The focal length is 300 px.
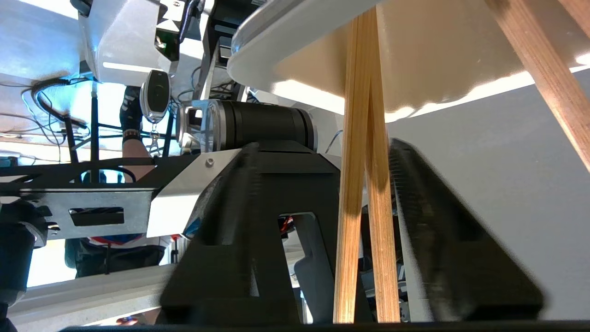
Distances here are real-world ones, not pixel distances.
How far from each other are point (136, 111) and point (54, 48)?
15.27 inches

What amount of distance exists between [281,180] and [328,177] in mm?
77

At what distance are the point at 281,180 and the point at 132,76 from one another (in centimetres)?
53.3

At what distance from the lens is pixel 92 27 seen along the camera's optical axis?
58.4 centimetres

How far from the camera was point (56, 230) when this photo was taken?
363mm

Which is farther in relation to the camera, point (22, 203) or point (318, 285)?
point (318, 285)

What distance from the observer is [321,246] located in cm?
39.5

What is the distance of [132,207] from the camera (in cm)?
35.0

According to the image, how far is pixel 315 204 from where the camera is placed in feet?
1.345

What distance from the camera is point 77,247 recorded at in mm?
1353

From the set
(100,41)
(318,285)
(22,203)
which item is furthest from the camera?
(100,41)

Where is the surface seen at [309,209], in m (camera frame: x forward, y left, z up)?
(0.403, -0.023, -0.053)

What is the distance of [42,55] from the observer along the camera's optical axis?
1041mm

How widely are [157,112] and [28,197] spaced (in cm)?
14.8

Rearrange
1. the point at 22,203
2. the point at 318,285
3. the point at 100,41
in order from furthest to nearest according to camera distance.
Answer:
the point at 100,41 → the point at 318,285 → the point at 22,203

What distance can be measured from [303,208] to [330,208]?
0.136 feet

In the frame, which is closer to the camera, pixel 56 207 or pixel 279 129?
pixel 56 207

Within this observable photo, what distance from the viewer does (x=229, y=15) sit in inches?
23.55

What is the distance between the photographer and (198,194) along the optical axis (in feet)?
1.154

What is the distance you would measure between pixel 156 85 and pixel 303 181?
220mm

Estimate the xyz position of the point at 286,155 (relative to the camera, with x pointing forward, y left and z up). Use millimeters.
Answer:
(429, 9, 20)

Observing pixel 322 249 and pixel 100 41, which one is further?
pixel 100 41

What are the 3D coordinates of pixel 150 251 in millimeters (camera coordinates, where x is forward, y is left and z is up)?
(1485, 703, -406)
